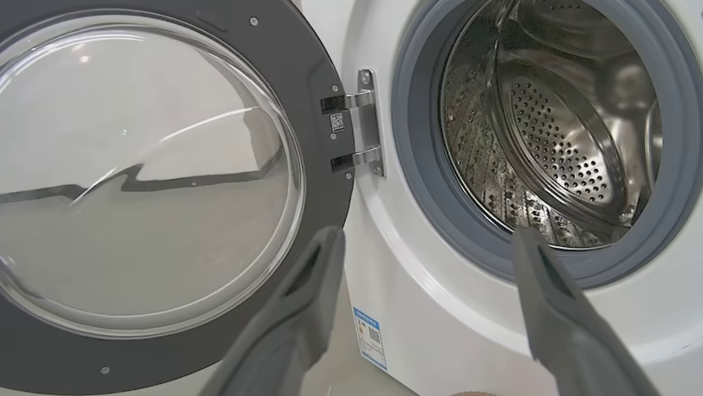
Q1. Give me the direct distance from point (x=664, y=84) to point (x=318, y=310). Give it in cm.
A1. 33.4cm

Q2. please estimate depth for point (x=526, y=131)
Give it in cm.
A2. 79.2cm

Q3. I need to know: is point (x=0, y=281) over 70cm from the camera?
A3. no

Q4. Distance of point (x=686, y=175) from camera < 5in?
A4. no

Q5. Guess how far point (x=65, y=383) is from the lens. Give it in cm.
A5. 46.7cm

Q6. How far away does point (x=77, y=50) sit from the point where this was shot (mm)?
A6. 396mm

